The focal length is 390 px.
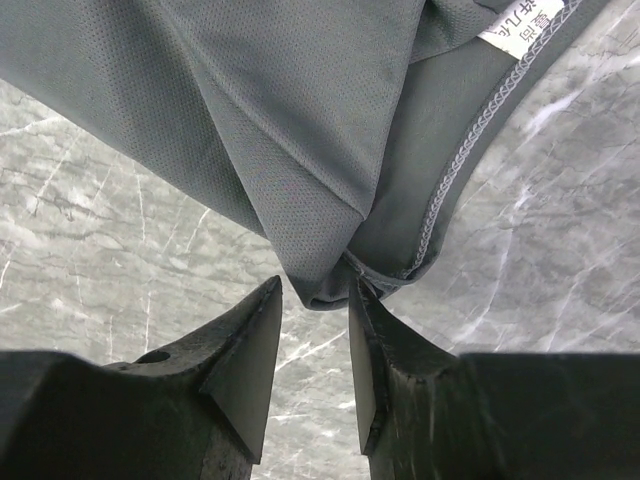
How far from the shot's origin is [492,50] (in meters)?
0.138

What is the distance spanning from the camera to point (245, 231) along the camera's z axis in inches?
7.41

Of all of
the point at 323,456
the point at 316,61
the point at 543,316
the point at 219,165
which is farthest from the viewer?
the point at 323,456

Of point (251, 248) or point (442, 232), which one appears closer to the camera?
point (442, 232)

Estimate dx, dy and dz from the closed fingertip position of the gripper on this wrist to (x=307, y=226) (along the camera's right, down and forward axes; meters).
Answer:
(-0.002, -0.023, -0.010)

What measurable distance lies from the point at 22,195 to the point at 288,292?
0.145 meters

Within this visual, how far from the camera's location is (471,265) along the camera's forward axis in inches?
6.99

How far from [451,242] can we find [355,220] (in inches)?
2.14

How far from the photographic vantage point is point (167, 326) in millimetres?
225

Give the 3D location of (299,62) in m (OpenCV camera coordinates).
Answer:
(-0.010, -0.060, 0.134)

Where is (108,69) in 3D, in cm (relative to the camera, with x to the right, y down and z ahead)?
(-7.6, -5.8, 13.5)

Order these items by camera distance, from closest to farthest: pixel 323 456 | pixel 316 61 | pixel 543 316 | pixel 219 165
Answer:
pixel 316 61 → pixel 219 165 → pixel 543 316 → pixel 323 456

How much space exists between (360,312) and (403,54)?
0.282 feet

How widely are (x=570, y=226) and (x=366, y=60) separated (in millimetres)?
109

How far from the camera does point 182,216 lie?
0.623 ft

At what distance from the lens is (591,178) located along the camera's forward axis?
153mm

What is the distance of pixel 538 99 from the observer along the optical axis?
0.471 ft

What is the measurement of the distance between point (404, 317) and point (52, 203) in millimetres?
188

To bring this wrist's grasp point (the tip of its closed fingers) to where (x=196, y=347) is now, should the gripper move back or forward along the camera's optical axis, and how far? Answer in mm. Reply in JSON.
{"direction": "back", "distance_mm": 67}

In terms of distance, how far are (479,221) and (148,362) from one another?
0.461ft

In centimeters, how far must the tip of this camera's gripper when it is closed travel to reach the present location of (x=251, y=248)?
5.5

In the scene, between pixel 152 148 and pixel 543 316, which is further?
pixel 543 316

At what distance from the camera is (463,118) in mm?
150

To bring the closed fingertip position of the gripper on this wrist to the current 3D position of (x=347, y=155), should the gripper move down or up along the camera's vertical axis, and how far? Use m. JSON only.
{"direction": "up", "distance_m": 0.048}

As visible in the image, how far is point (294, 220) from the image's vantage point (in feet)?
0.456

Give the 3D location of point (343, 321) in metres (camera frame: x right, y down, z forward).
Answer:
(0.008, 0.043, 0.203)

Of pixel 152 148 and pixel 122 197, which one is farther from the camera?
pixel 122 197
